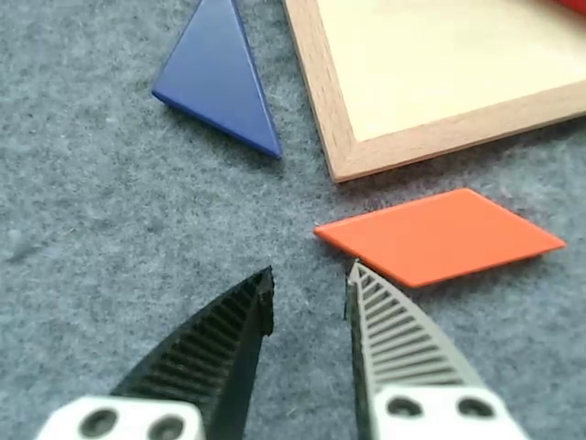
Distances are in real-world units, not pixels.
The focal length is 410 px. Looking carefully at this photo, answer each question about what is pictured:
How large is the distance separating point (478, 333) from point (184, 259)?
0.096 metres

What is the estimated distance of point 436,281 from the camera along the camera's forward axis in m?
0.122

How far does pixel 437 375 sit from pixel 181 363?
0.052 meters

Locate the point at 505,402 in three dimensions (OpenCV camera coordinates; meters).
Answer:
(0.066, 0.056, 0.127)

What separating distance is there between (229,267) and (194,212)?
21mm

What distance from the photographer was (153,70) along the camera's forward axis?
141 millimetres

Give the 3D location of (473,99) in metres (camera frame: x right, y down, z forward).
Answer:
(0.058, -0.039, 0.133)

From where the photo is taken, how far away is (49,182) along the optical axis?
139 mm

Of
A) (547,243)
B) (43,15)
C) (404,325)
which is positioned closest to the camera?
(404,325)

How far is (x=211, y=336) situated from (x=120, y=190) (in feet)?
0.223

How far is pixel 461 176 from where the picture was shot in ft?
0.439

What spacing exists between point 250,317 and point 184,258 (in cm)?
4.2

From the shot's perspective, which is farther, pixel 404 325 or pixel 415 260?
pixel 415 260

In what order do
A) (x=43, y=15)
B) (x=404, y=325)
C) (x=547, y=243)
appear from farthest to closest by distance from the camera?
(x=43, y=15) > (x=547, y=243) > (x=404, y=325)

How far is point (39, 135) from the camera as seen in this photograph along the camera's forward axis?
0.460ft

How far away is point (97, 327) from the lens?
5.31 inches

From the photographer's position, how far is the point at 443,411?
0.231ft

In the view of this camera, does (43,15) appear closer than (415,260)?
No

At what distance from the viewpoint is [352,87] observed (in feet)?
0.442

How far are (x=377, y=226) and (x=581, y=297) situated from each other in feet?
0.225

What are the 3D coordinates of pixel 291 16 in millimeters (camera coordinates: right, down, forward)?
(0, -64, 131)

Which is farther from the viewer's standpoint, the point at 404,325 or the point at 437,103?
the point at 437,103

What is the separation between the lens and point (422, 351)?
0.087 m
